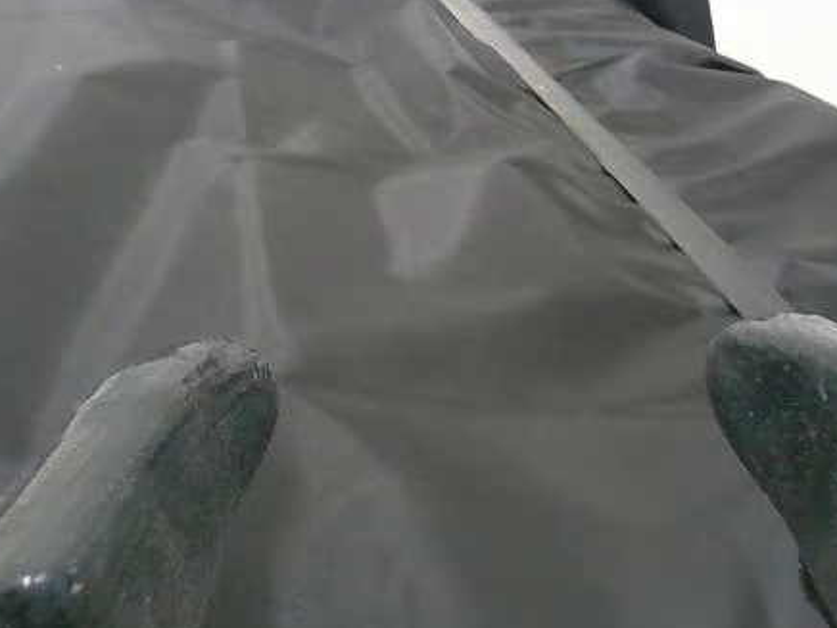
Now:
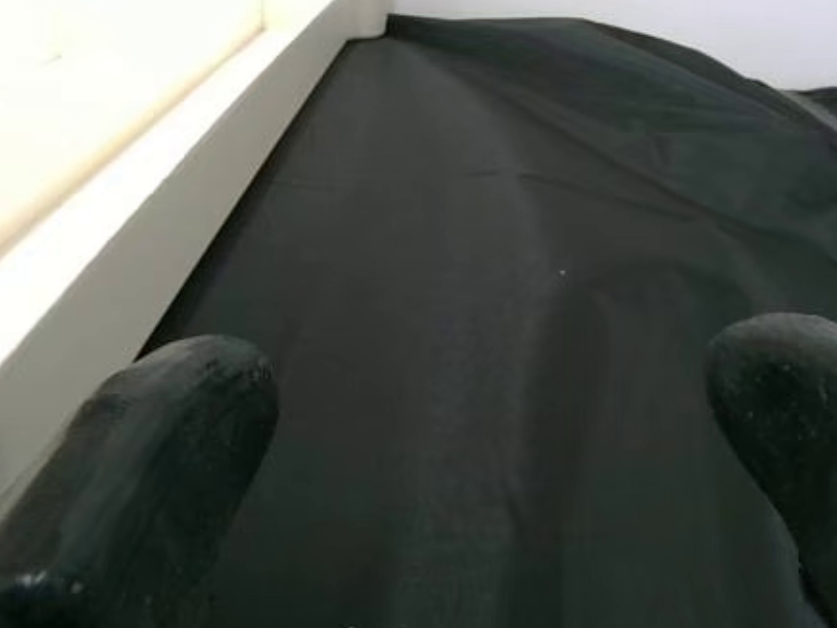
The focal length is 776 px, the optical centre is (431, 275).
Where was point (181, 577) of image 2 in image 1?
on the gripper
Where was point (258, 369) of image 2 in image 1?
on the gripper
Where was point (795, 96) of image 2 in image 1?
out of view
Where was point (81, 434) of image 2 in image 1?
on the gripper
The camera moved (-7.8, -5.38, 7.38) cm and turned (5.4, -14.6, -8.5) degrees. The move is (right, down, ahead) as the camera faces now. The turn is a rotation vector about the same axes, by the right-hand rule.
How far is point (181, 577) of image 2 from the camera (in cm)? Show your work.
Match in image 1: it moves with the camera, so can't triangulate
Depth by eye ≈ 7.5 cm
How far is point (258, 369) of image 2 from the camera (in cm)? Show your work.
Match in image 1: it moves with the camera, so can't triangulate
Depth by eye ≈ 9.7 cm
